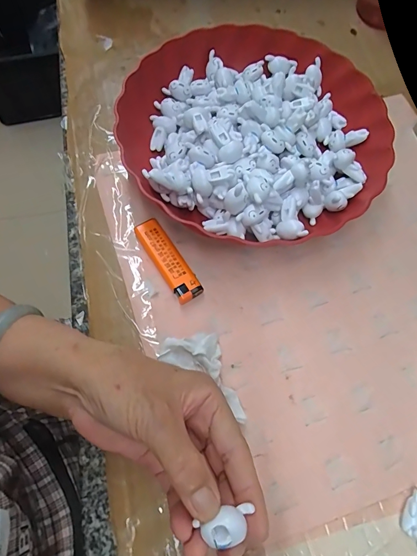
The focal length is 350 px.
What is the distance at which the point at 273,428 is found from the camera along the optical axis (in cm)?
26.6

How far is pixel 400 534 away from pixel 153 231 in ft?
0.96

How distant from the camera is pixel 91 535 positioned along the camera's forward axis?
243 millimetres

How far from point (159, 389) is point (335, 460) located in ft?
0.50

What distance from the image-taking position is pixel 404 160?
0.38 m

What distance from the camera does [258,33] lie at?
0.38m

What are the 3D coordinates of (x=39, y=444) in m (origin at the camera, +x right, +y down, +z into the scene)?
(-0.145, 0.143, 0.304)

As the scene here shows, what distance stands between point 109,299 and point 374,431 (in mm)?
235

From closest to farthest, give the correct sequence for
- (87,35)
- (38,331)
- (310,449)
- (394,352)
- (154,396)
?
(154,396), (38,331), (310,449), (394,352), (87,35)

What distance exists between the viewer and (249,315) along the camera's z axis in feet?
0.98

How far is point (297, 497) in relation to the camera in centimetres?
25.1

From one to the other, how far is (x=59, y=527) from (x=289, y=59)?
0.48m

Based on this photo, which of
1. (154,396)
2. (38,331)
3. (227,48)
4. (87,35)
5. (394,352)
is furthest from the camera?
(87,35)

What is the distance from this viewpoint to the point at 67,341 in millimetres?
225

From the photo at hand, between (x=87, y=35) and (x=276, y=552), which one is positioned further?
(x=87, y=35)

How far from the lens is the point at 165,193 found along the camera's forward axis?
0.32m

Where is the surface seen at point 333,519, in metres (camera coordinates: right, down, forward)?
(0.087, 0.169, 0.247)

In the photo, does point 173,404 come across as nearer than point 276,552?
Yes

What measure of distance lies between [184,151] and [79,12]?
0.928 ft

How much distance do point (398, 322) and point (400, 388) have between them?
5.5 centimetres

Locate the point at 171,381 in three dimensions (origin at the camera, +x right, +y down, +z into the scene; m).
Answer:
(-0.023, 0.064, 0.216)

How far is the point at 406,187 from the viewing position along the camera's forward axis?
1.201 feet

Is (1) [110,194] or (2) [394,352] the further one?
(1) [110,194]
